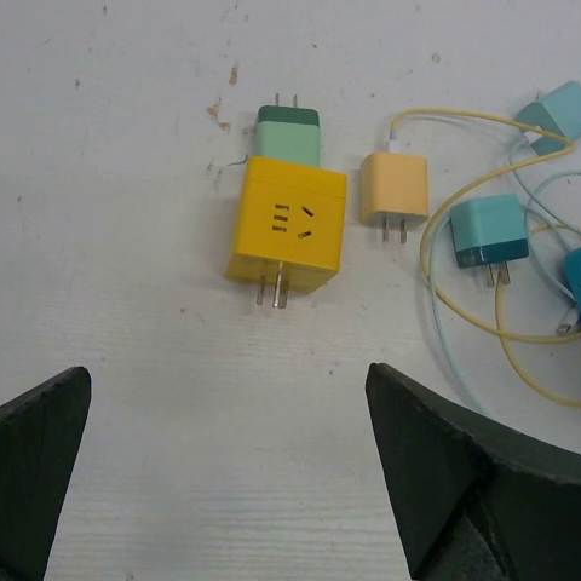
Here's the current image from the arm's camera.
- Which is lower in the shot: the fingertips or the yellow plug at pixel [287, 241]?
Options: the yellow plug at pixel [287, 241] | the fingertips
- the fingertips
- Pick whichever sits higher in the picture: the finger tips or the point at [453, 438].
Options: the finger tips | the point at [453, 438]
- the finger tips
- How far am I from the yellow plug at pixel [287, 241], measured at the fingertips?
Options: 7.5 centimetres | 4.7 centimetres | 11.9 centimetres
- 11.9 centimetres
